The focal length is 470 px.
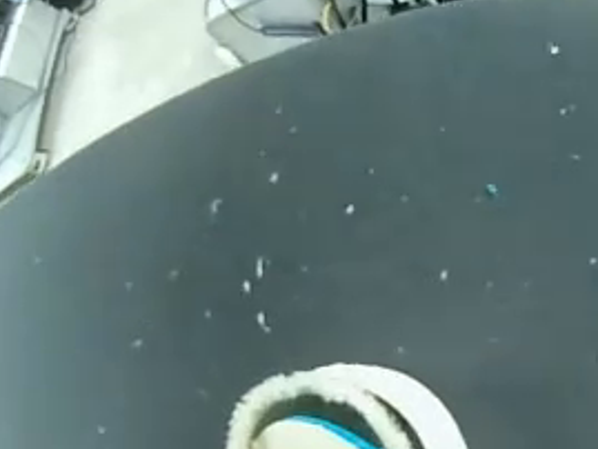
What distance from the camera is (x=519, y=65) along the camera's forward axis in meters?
0.163

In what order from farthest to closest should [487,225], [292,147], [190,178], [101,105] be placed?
[101,105], [190,178], [292,147], [487,225]

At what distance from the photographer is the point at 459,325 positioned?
15.1 centimetres

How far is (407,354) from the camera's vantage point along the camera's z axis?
0.156 metres

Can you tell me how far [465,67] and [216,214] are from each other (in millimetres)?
120

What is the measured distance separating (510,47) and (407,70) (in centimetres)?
4.2

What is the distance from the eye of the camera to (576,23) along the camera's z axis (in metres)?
0.157

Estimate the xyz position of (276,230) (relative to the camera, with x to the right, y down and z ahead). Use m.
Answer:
(-0.009, 0.002, 0.191)

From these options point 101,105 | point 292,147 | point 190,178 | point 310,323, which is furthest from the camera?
point 101,105

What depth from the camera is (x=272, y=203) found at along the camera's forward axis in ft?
0.638

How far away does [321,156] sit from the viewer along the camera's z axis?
190 millimetres

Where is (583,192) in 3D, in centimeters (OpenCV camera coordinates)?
(9.6, -1.6, 14.2)

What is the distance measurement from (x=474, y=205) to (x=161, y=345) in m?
0.148

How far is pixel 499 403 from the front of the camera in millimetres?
138

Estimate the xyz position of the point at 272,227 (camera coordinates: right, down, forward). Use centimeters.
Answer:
(-1.1, 0.1, 19.2)

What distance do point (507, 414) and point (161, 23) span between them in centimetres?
163.9

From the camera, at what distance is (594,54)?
0.151 meters

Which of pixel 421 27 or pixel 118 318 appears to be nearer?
pixel 421 27

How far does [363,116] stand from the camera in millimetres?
186

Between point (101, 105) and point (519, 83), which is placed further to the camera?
point (101, 105)

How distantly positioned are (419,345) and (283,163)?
9.3 centimetres

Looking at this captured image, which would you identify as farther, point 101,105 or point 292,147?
point 101,105

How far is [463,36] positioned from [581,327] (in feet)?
0.407
